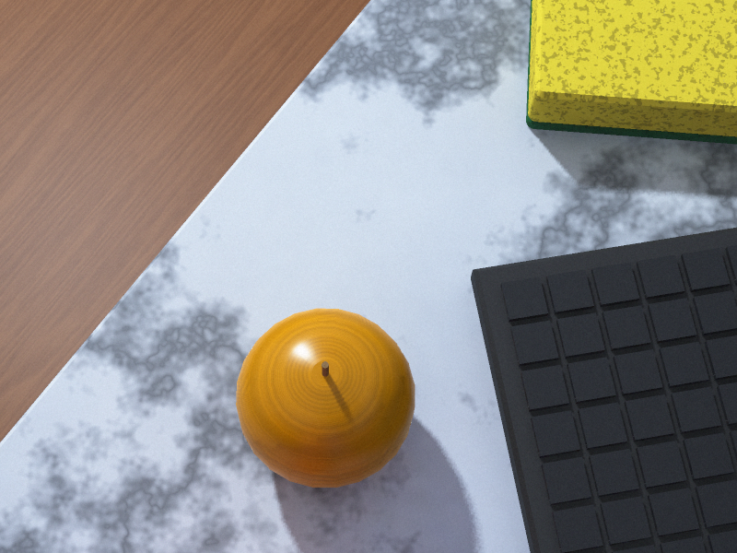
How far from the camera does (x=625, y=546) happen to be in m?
0.562

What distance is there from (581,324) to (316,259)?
0.114m

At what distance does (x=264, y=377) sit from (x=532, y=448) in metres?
0.113

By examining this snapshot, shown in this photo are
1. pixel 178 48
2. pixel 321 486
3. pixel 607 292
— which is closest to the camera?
pixel 321 486

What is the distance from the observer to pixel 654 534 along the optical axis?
56.4 centimetres

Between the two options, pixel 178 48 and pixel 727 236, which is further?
pixel 178 48

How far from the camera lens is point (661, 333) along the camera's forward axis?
0.590m

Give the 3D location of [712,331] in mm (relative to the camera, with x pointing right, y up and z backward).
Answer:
(138, -22, -591)

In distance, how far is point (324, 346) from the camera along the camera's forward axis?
0.538 m

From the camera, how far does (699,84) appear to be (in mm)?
614

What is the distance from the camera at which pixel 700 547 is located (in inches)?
22.01

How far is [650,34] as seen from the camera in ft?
2.042

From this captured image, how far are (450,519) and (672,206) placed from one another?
167 mm

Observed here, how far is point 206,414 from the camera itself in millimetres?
591

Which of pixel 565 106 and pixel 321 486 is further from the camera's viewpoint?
pixel 565 106

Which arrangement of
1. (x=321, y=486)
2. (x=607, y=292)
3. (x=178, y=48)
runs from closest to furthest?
(x=321, y=486), (x=607, y=292), (x=178, y=48)

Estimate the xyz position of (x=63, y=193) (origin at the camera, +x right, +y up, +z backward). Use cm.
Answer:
(-30.1, 8.2, -145.0)

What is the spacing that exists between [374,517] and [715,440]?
5.39 inches

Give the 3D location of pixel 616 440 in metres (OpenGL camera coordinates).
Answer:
(0.097, -0.064, -0.573)

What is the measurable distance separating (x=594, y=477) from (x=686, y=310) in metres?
0.080

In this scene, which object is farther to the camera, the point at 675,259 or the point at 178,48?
the point at 178,48

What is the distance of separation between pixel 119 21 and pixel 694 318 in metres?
1.042

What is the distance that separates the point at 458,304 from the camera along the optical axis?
610 mm
